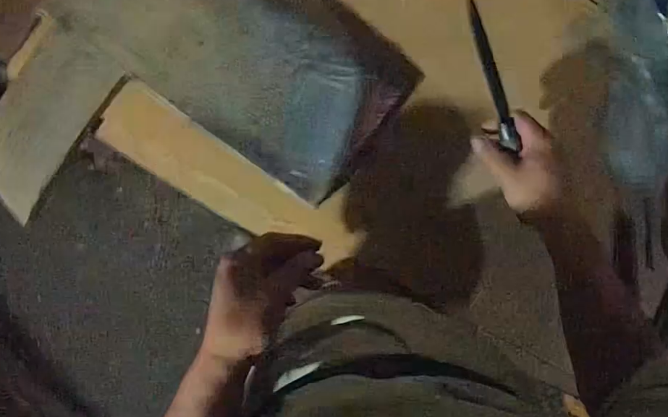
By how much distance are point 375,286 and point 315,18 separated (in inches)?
12.86

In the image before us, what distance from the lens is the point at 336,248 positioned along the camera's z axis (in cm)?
51.6

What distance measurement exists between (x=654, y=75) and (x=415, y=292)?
19.39 inches

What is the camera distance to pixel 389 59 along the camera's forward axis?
1.667ft

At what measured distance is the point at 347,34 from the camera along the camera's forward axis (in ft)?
1.652

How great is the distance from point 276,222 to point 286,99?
0.145m

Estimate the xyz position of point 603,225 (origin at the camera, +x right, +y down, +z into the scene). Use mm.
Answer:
(356, 18, 515)

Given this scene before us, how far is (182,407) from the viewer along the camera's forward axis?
1.100 ft

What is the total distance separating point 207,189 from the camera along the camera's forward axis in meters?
0.532

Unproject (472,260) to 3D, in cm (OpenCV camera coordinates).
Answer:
(16.3, 6.0, 50.4)

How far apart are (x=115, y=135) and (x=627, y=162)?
2.247 feet

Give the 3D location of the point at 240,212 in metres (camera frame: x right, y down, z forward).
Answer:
(-0.112, 0.004, 0.531)

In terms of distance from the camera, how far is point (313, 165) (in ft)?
1.579

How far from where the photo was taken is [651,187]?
0.517 m

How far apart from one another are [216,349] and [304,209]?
8.69 inches

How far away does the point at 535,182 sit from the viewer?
0.402m

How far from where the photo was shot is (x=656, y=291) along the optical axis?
0.519 m
